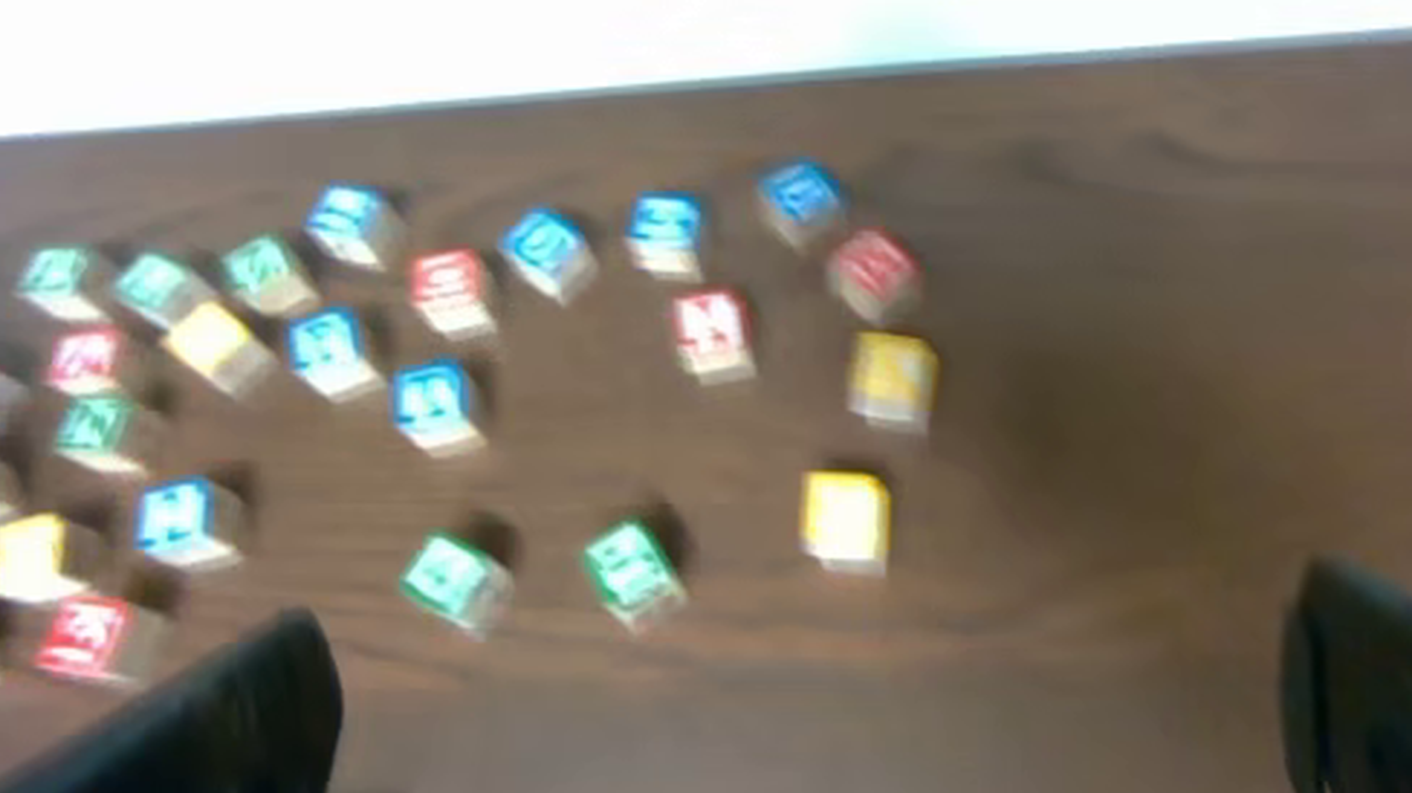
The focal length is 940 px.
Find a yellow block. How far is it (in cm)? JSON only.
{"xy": [846, 499], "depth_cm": 41.4}
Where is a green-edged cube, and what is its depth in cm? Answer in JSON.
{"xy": [629, 565], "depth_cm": 40.7}
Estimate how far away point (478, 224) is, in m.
0.543
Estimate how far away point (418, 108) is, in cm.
59.3
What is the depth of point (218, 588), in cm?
44.5
